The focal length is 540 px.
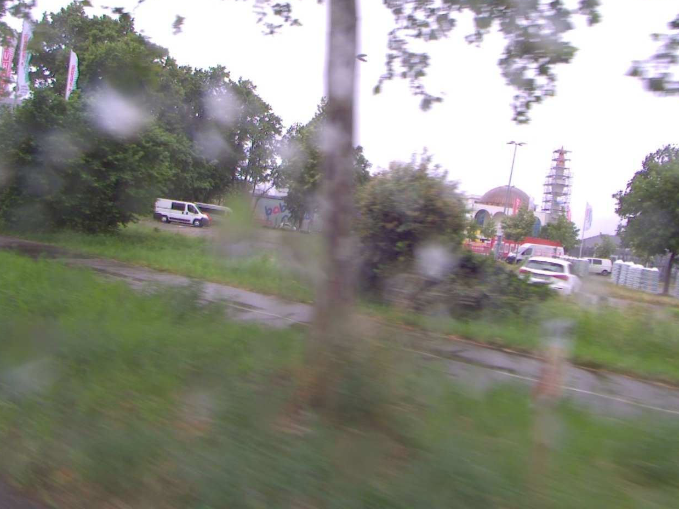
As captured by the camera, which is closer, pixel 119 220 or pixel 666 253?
pixel 119 220

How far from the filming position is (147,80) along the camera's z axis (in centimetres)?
650

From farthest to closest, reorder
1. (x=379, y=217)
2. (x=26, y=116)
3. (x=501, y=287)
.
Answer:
(x=26, y=116), (x=379, y=217), (x=501, y=287)

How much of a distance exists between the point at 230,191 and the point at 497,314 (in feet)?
233

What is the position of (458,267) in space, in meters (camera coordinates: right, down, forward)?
(2.59, 0.26, 11.63)

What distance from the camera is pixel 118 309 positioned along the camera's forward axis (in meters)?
6.12

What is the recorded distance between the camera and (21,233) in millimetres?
18632

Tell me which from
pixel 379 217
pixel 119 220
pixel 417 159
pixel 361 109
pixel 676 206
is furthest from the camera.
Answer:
pixel 676 206

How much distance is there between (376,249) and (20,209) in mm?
13431

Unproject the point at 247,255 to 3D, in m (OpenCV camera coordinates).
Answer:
(-2.96, 0.01, 17.83)

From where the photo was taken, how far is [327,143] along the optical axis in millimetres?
22711

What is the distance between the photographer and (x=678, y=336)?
958cm

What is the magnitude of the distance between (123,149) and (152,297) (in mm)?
13926

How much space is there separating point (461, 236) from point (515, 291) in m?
1.71

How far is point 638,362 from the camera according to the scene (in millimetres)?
8256

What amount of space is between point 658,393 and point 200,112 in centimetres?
8053

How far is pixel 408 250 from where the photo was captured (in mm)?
11317

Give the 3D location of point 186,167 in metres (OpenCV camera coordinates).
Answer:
(-15.11, -8.32, 54.17)

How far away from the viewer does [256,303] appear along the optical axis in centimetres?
1054

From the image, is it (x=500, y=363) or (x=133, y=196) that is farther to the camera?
(x=133, y=196)

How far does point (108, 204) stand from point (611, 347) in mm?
15921

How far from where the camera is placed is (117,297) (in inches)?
278

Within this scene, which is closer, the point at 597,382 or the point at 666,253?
the point at 597,382
